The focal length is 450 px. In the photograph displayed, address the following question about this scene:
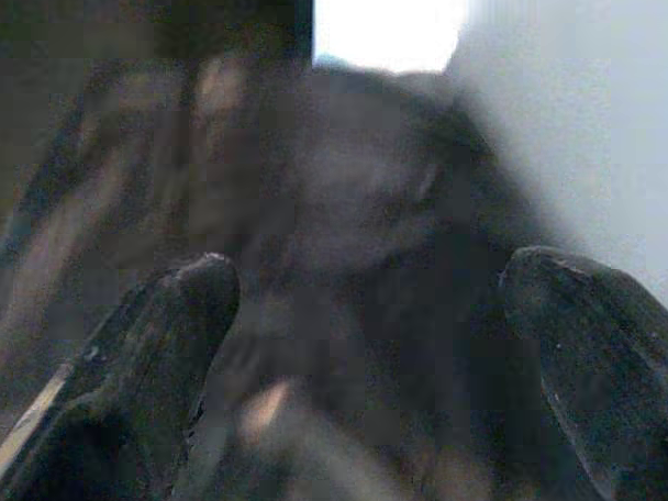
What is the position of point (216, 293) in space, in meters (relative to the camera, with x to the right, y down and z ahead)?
(-0.024, 0.009, 0.091)

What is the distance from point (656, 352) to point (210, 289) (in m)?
0.075

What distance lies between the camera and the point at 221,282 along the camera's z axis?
3.68 inches

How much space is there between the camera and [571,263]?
0.265 feet

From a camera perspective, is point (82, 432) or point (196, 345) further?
point (196, 345)

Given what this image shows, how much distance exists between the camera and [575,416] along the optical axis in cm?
7.7

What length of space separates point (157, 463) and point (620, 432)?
0.071 metres

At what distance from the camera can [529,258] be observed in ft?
0.302

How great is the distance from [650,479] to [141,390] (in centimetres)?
7.3

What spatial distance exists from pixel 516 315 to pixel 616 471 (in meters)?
0.035

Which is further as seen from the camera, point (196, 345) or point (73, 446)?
point (196, 345)

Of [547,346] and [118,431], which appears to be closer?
[118,431]

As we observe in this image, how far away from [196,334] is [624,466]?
72mm

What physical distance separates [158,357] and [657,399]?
71 mm

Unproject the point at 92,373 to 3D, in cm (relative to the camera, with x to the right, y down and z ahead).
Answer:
(-3.3, 1.7, 6.0)

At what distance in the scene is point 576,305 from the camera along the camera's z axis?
0.252ft

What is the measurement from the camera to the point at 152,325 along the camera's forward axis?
0.069 m

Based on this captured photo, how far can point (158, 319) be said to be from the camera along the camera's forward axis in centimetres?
7.0

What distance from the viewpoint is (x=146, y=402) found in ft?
0.212

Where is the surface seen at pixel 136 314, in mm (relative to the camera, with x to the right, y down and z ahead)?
(-31, 10, 69)

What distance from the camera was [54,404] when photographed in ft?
0.185
